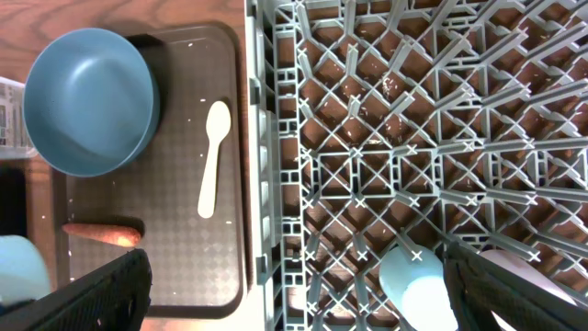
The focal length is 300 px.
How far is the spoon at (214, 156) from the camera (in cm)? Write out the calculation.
Physical size: about 16.1 cm
Edges: (208, 217), (220, 101)
Apparent size = sqrt((220 - 208)^2 + (217 - 101)^2) = 117 px
Distance from the camera = focal length * physical size / apparent size = 300 * 16.1 / 117 = 41.3 cm
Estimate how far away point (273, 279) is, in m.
0.365
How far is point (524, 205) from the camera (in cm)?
34.6
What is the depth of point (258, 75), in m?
0.328
